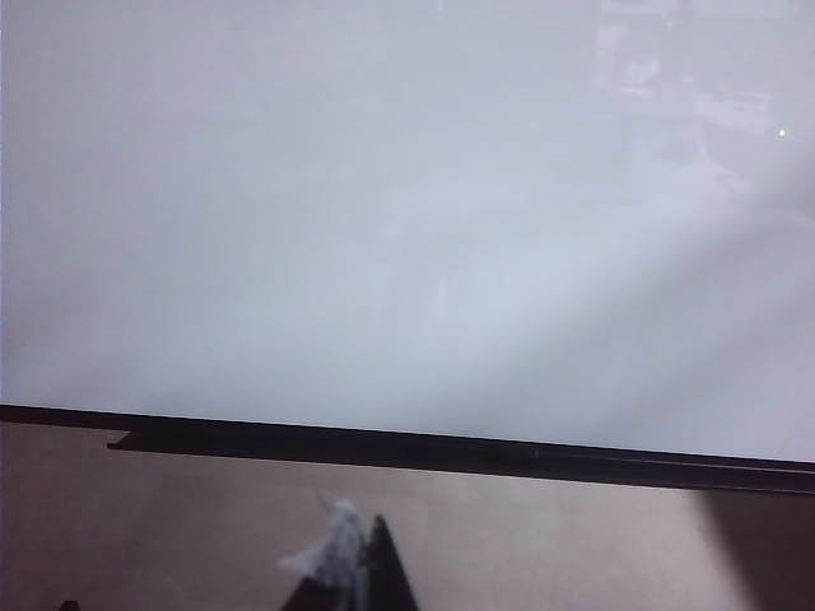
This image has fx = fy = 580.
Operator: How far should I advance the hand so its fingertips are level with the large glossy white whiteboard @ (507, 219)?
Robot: 0.304 m
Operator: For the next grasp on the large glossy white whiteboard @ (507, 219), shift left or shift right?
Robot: right
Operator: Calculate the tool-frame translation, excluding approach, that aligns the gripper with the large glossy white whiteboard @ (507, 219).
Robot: right: 0.066 m / down: 0.057 m
